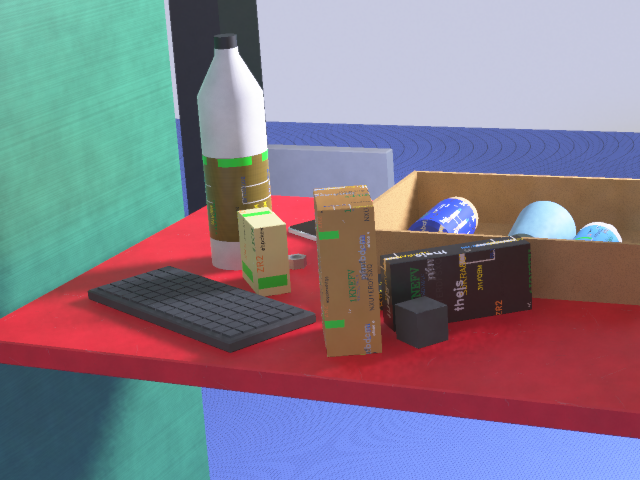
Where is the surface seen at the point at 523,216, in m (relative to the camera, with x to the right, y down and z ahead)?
(0.259, -0.030, 1.825)

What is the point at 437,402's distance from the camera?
1.498m

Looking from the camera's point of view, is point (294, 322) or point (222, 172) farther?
point (222, 172)

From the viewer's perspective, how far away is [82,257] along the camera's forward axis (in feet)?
7.000

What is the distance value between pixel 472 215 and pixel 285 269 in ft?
0.952

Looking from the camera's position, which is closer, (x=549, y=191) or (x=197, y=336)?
(x=197, y=336)

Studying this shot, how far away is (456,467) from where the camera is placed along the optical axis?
126.63 inches

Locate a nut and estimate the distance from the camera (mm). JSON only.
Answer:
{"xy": [297, 261], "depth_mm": 1918}

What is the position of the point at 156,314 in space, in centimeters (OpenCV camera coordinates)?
(-19.8, 9.0, 173.9)

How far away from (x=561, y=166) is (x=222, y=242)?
13.171 feet

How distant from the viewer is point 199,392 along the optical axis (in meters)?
2.486

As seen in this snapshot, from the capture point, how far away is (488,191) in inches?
80.62

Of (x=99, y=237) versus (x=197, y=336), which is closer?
(x=197, y=336)

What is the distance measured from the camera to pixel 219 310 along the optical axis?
5.670ft

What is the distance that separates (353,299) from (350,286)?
0.016 m

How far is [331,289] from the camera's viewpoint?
1.579 metres

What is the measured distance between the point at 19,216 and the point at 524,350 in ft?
2.540

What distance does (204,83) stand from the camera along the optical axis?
1.893 m

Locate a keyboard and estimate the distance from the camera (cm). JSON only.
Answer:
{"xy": [202, 308], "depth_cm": 174.2}
